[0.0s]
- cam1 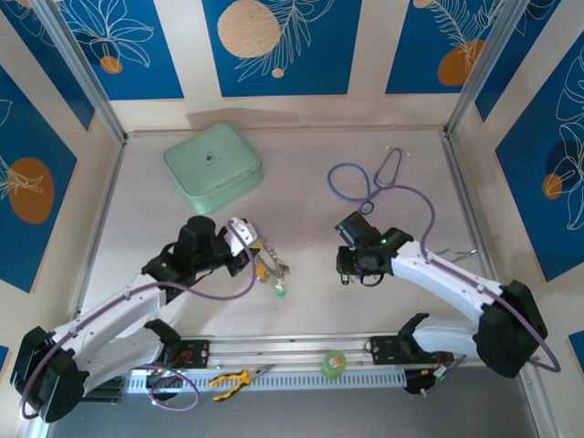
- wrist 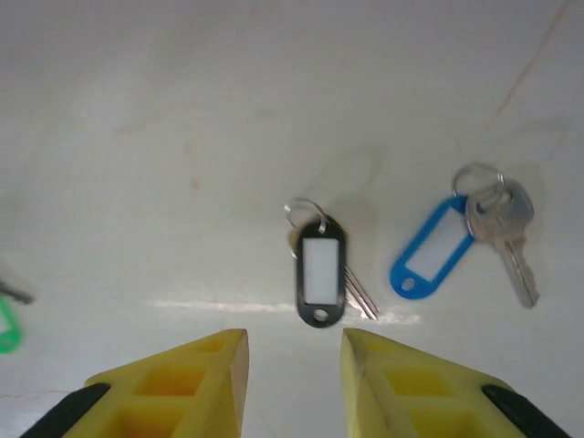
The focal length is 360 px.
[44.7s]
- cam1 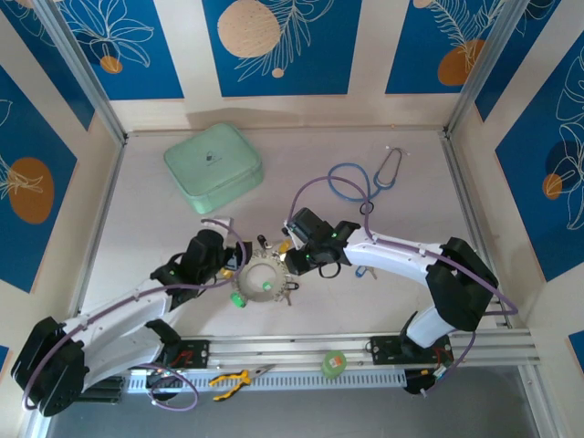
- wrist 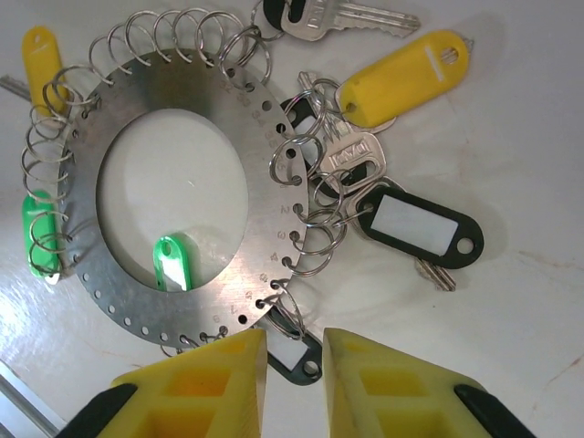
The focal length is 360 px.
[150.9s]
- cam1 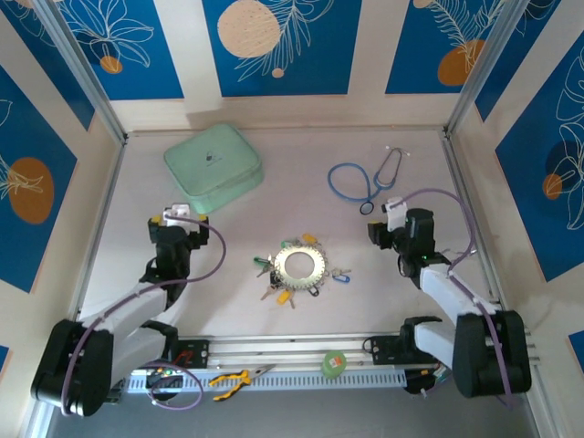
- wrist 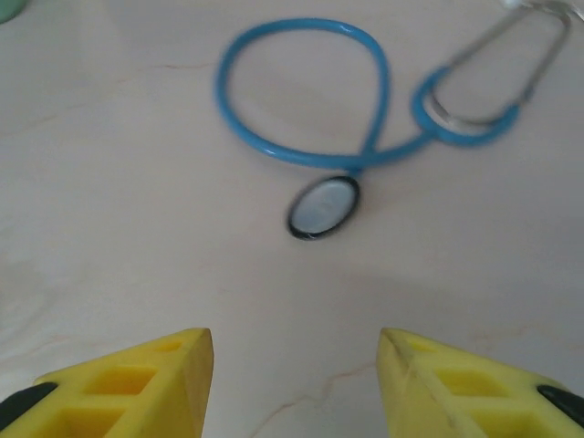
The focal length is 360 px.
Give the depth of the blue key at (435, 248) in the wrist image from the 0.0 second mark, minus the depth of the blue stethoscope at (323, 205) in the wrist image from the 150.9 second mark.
-58 millimetres
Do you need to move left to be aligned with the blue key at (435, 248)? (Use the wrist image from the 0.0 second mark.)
No
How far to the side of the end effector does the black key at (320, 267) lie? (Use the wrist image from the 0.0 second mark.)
Right 11 millimetres
